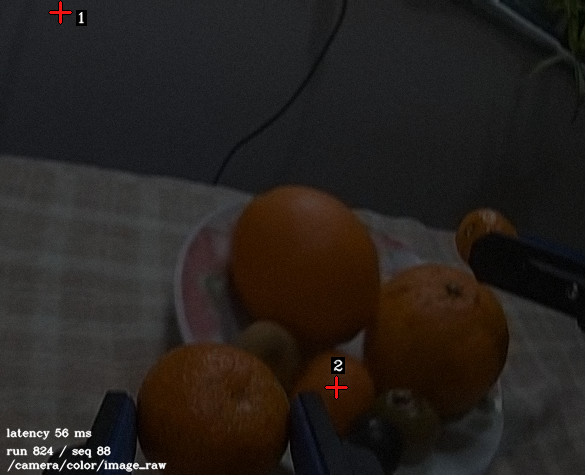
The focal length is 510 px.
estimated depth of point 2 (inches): 7.6
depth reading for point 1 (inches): 14.2
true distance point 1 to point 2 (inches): 14.1
